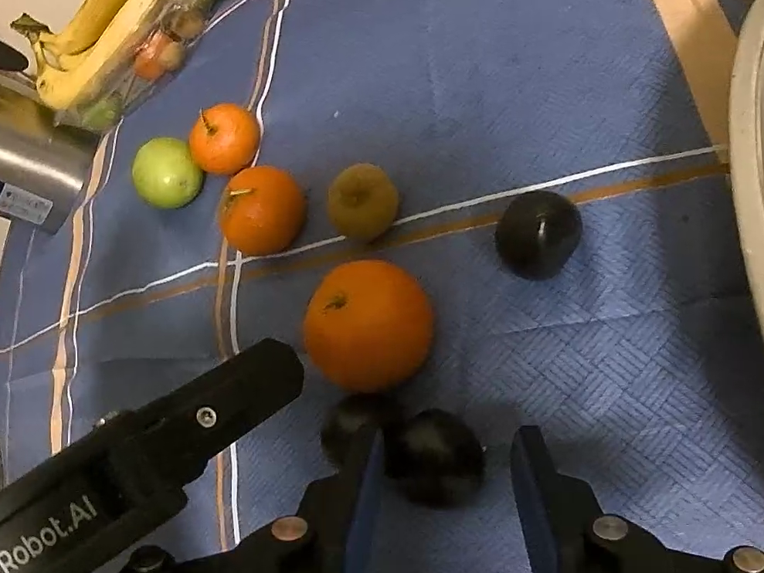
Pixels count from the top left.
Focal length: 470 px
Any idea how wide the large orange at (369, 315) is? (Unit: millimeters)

38

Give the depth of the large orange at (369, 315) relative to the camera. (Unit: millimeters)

128

